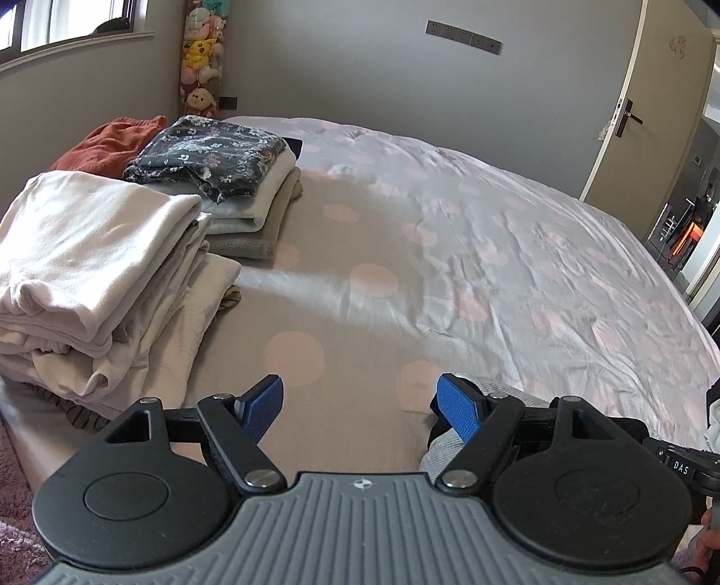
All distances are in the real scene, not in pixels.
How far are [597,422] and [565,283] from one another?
2.053 feet

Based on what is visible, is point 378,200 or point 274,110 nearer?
point 378,200

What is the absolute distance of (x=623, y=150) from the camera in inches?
54.15

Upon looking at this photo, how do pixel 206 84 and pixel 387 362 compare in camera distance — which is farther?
pixel 206 84

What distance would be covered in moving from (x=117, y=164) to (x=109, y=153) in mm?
43

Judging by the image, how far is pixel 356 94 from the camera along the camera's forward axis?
1651 millimetres

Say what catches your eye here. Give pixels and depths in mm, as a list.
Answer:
- bed [449,252]: 581 mm

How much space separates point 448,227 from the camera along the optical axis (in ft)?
2.13

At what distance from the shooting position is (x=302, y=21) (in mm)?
1377

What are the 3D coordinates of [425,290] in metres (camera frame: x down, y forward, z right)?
(-0.015, 0.488, 0.094)

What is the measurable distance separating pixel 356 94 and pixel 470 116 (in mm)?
654

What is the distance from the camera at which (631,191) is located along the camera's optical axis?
1528mm

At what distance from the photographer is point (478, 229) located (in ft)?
2.22

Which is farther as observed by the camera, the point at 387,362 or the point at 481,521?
the point at 387,362

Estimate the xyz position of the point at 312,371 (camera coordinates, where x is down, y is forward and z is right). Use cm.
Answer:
(7.5, 35.4, -5.3)

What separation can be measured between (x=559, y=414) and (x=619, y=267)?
36.16 inches

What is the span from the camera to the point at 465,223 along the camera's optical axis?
0.68 meters

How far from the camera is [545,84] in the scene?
4.586 ft
